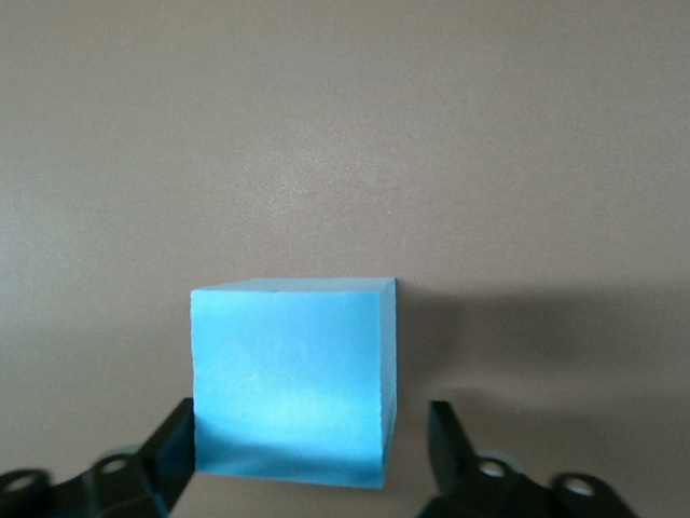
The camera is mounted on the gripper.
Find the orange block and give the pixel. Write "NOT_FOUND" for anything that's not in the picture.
NOT_FOUND
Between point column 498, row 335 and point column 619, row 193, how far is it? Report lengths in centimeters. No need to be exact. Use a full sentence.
Measured in 3D, the distance from point column 619, row 193 to point column 498, row 335 is 7 cm.
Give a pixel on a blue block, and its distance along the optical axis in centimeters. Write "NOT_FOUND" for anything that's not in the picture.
column 291, row 373, 12 cm
